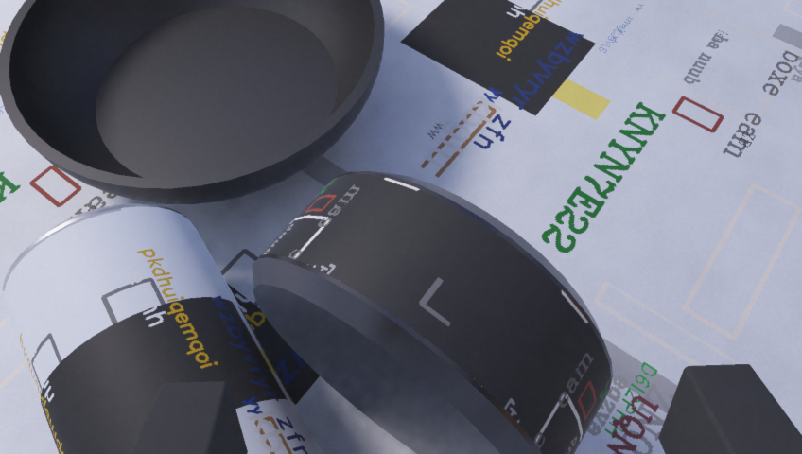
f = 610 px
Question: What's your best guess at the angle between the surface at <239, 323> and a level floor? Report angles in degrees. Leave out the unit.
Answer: 69

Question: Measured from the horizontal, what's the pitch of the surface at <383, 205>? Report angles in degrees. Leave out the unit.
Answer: 22

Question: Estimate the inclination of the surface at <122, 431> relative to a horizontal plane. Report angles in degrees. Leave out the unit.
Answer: 14

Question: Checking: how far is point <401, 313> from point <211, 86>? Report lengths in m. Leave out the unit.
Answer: 0.16

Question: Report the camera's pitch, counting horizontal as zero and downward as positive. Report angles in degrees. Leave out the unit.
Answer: 60

